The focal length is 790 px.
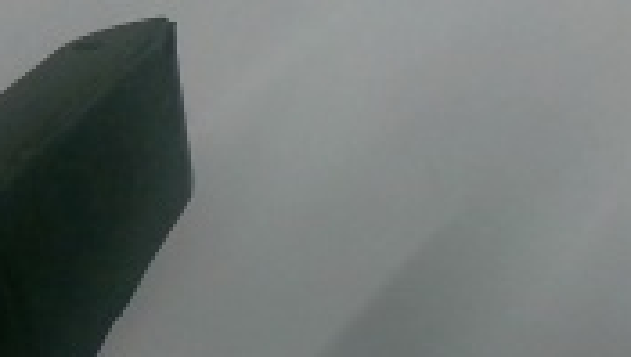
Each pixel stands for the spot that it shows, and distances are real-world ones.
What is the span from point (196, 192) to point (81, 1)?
0.057m

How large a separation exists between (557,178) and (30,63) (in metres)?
0.107

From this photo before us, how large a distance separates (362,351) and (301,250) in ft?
0.068

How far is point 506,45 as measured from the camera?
152mm

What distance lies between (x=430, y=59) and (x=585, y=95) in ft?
0.103

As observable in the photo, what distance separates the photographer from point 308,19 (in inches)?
6.42

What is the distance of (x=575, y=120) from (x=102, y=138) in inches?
3.53

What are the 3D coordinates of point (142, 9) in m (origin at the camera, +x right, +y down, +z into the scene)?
(-0.036, -0.036, 0.171)

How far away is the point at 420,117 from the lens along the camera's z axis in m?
0.147

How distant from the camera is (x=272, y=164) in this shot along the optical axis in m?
0.147

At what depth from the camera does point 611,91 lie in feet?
0.468

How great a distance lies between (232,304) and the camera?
13.6 cm

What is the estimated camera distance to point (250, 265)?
0.454 feet

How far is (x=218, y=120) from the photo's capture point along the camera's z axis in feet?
0.505

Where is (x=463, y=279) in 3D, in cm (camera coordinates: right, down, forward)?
(2.5, 1.7, 13.1)

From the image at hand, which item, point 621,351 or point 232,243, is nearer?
point 621,351

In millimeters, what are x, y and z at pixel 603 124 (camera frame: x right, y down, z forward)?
(54, -10, 140)

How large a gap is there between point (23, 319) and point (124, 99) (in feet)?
0.083

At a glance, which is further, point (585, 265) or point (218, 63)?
point (218, 63)

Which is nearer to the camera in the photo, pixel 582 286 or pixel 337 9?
pixel 582 286

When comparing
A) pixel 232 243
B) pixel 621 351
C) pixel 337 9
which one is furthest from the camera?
pixel 337 9

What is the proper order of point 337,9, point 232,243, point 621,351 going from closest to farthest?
point 621,351, point 232,243, point 337,9

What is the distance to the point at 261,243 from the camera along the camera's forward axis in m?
0.140
